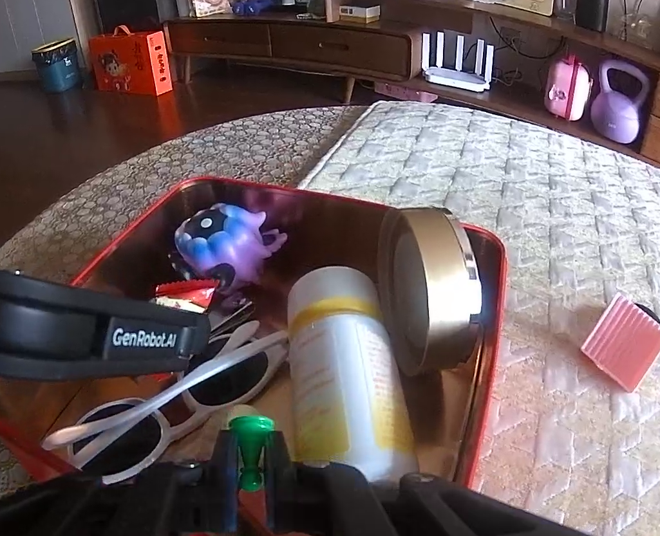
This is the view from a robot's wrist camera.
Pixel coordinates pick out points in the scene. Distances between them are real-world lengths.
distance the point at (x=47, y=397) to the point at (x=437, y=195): 31cm
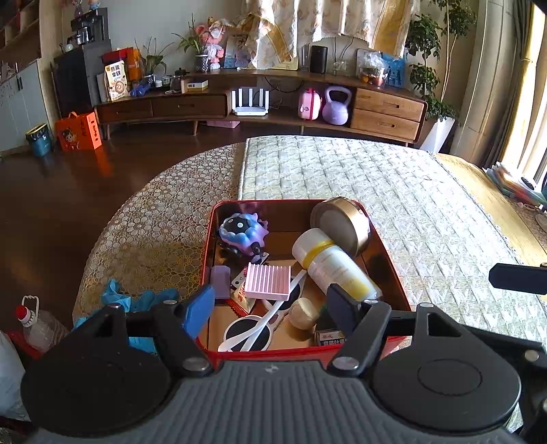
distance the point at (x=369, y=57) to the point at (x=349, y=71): 28cm
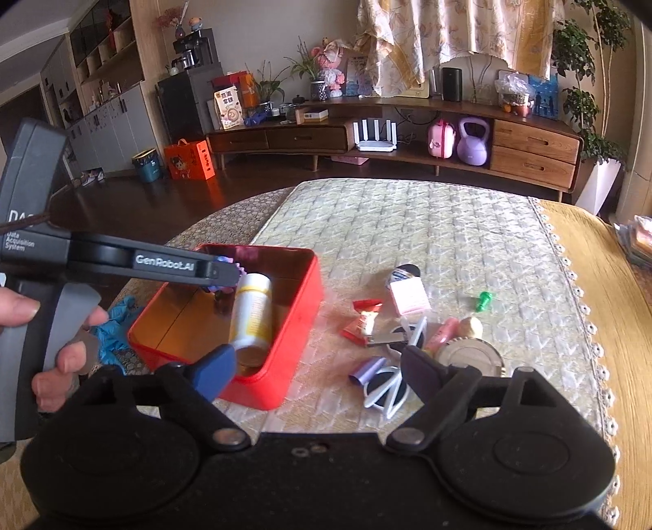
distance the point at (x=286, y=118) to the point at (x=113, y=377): 209cm
